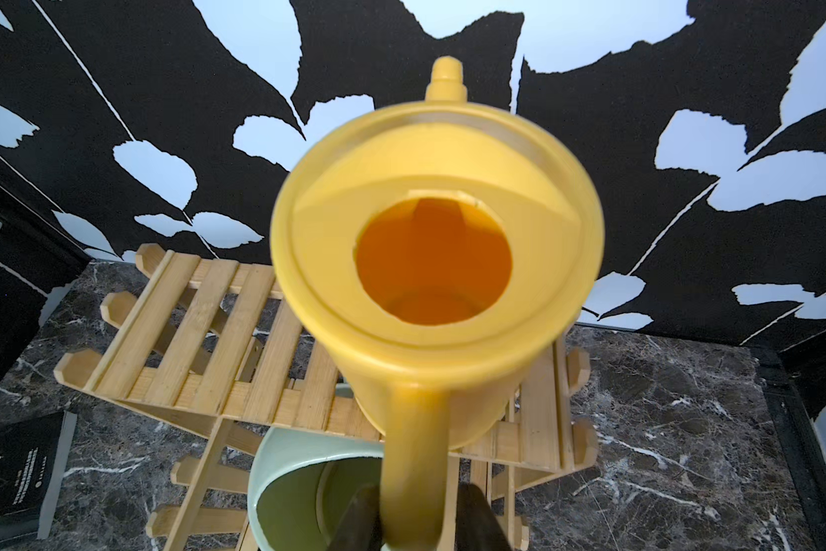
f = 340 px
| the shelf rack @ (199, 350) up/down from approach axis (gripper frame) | 34 mm down |
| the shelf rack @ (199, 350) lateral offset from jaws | 141 mm left |
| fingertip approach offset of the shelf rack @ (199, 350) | 119 mm |
